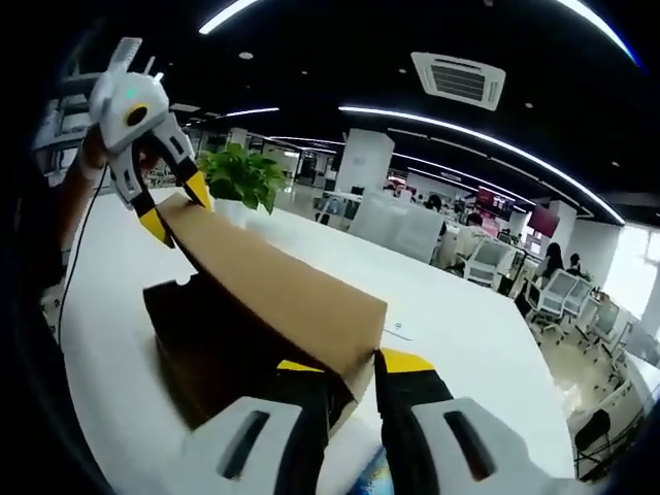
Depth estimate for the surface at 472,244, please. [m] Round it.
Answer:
2.17 meters or so.
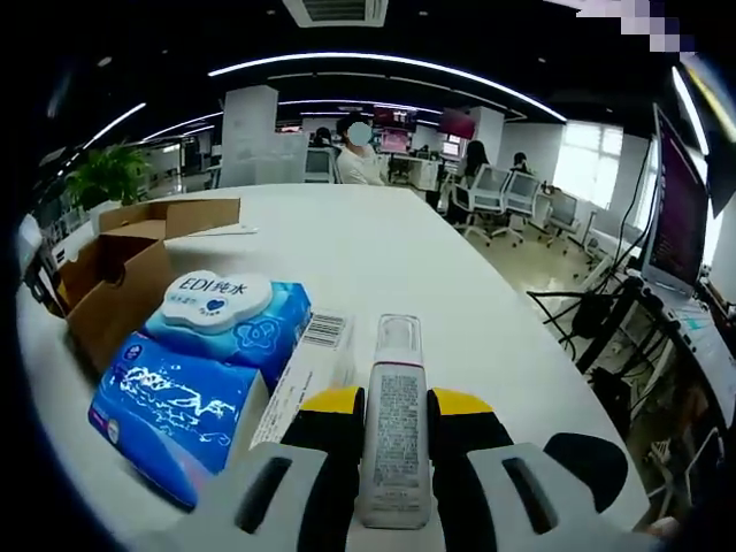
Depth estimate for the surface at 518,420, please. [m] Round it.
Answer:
0.22 meters or so.
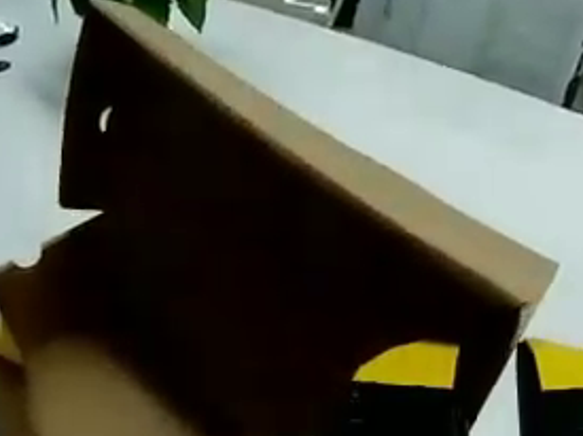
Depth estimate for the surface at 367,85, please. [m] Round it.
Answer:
0.78 meters or so.
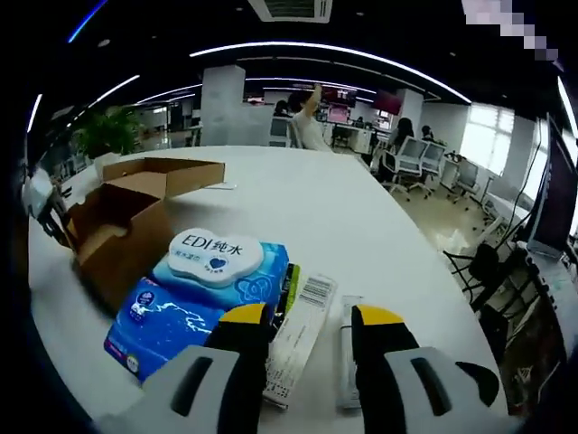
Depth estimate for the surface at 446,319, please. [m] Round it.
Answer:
0.13 meters or so.
